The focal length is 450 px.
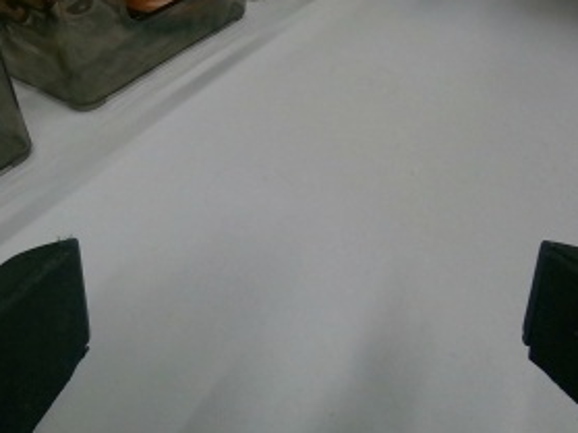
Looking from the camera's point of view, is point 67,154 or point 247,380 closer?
point 247,380

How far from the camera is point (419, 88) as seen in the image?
0.27 m

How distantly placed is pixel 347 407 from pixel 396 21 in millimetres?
285

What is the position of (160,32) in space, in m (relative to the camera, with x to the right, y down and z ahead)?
(-0.068, -0.098, 0.237)

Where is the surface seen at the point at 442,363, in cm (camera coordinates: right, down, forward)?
(5.0, 4.8, 14.8)

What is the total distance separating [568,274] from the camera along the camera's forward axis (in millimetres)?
80

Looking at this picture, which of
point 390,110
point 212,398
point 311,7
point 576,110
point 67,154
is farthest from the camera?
point 311,7

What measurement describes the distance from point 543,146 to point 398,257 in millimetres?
123

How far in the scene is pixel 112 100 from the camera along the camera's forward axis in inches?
8.96

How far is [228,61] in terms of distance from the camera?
26.8 cm

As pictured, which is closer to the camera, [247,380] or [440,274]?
[247,380]

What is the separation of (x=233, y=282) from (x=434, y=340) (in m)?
0.07

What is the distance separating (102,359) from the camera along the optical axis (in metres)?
0.14

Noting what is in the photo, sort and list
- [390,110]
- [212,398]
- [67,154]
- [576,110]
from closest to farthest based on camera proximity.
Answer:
[212,398], [67,154], [390,110], [576,110]

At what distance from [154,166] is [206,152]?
0.083 feet

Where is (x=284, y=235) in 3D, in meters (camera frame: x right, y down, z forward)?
(-0.002, 0.007, 0.179)

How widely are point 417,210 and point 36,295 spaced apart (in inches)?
6.40

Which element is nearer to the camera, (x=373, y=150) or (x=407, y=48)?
(x=373, y=150)

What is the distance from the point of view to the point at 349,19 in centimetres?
32.4

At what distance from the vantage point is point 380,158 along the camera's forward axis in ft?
0.72

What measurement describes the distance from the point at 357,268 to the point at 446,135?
0.350 feet

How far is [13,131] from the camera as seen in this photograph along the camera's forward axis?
18.0 cm

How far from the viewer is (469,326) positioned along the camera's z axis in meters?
0.16
